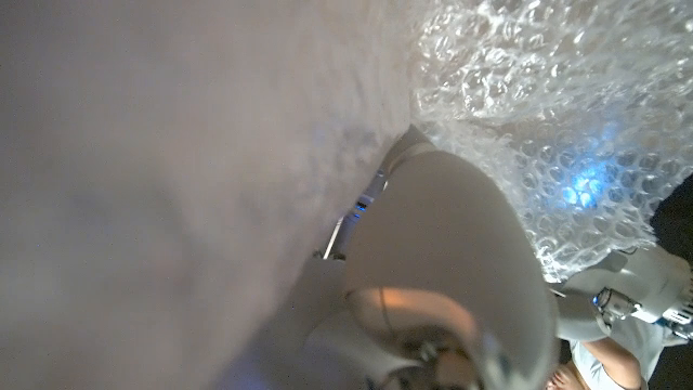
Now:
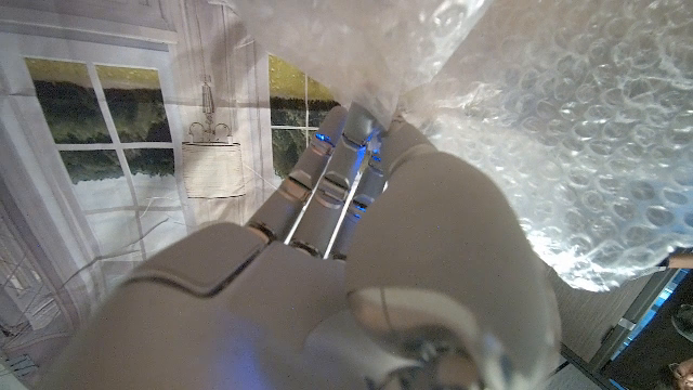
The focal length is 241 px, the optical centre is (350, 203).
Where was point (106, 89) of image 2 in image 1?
out of view
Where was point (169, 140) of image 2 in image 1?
out of view
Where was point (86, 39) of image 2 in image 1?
out of view
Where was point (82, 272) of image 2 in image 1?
out of view
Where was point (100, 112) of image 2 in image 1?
out of view
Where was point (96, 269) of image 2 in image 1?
out of view
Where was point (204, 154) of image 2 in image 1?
out of view
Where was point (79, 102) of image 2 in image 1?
out of view
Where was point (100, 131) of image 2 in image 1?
out of view
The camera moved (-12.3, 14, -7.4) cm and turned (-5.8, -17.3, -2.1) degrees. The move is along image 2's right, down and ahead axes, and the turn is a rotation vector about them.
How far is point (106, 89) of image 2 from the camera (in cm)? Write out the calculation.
Match in image 1: out of view, so can't triangulate
Depth by eye ≈ 40.6 cm
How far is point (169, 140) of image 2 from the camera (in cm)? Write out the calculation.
Match in image 1: out of view, so can't triangulate
Depth by eye ≈ 47.5 cm
